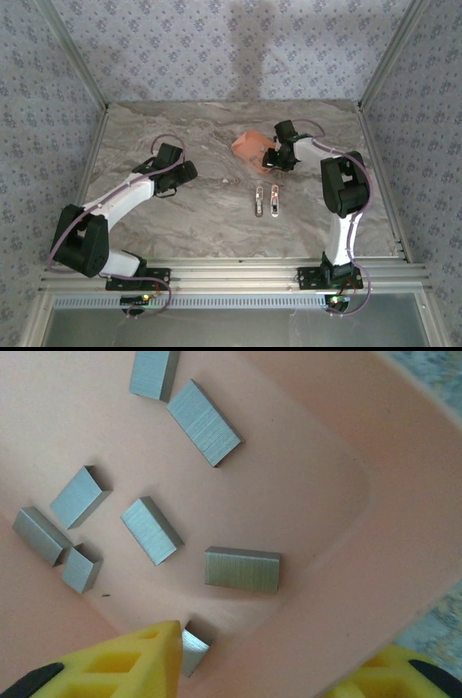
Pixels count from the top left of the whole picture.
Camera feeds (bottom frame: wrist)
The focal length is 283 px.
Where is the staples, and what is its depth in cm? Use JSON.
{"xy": [241, 569], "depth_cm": 9.0}
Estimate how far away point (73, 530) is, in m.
0.122
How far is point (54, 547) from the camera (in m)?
0.120
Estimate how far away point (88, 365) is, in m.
0.106
